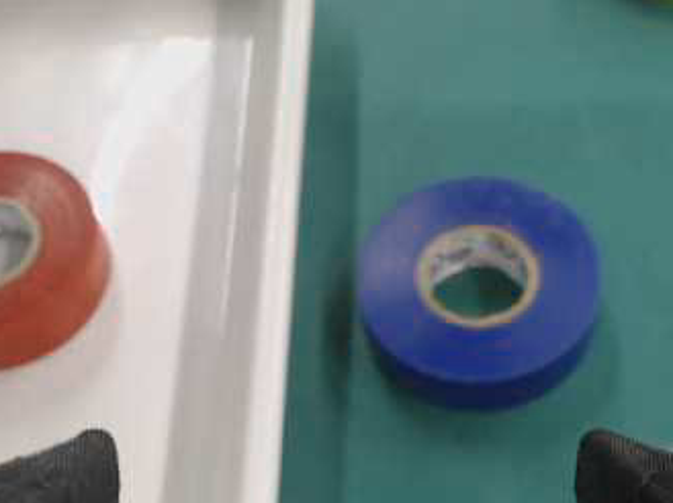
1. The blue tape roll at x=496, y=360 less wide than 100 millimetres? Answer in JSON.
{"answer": true}
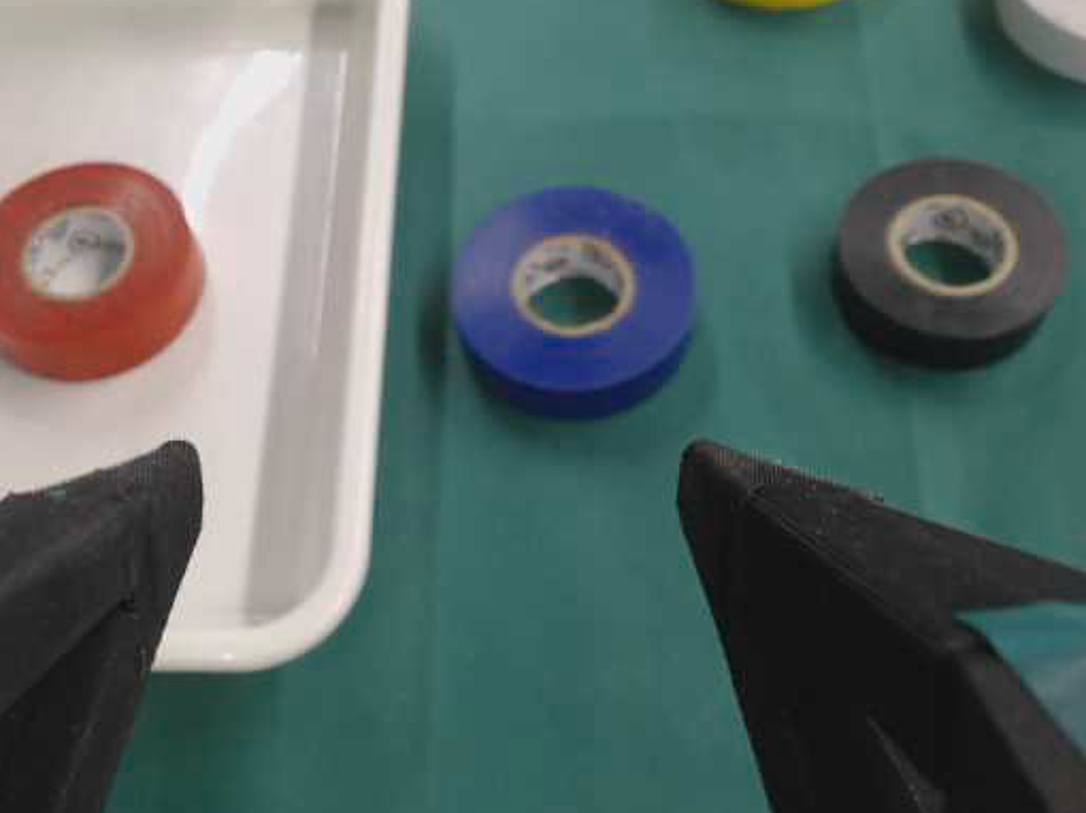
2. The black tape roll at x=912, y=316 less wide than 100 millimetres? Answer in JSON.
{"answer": true}
